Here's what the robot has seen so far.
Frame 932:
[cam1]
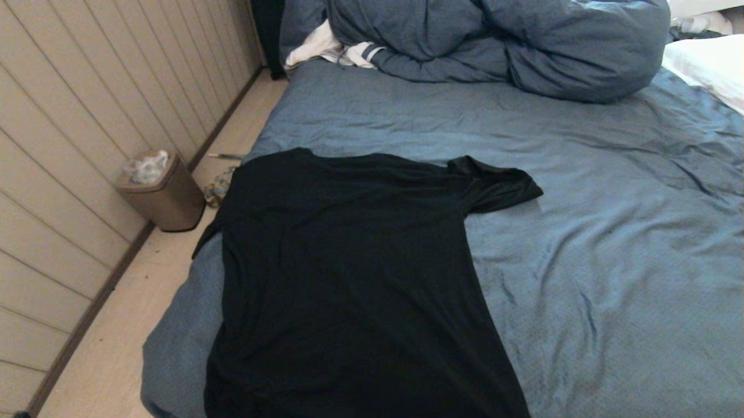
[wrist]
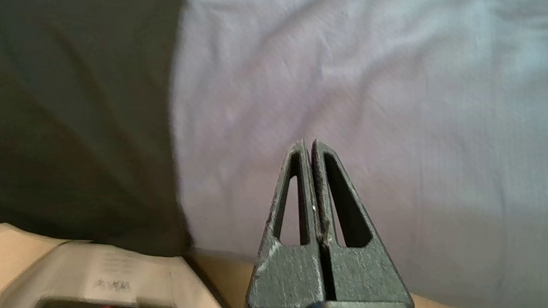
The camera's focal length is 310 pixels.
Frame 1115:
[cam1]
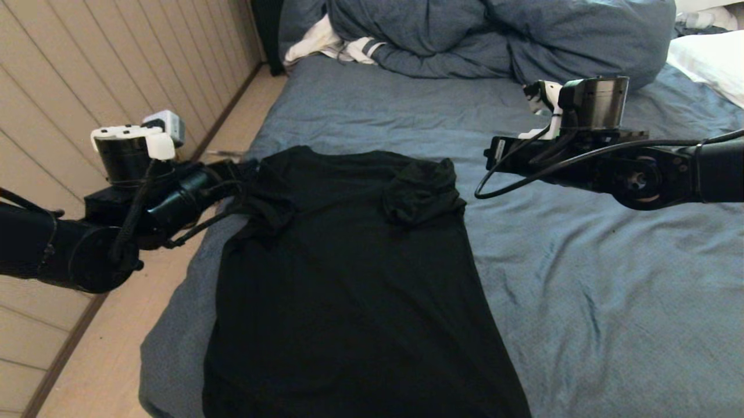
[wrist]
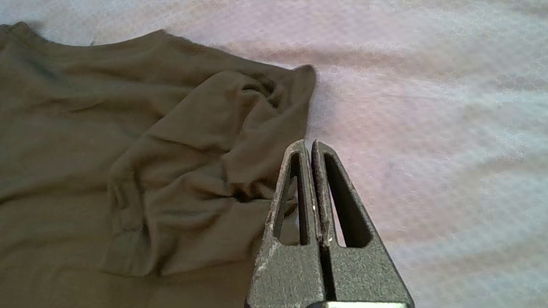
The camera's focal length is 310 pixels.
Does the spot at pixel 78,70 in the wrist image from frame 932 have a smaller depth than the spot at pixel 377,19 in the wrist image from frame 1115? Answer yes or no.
no
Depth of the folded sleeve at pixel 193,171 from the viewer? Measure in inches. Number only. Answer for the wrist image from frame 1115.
9.6
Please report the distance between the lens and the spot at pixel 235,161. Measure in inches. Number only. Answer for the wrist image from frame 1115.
9.1
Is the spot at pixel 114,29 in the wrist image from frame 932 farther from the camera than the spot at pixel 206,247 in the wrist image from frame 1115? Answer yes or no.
yes
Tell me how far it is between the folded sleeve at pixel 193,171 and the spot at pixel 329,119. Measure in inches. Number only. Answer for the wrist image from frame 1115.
4.5
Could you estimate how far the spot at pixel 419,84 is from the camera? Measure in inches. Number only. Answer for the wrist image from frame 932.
10.7
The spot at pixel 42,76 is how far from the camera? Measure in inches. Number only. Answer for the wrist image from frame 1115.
12.3
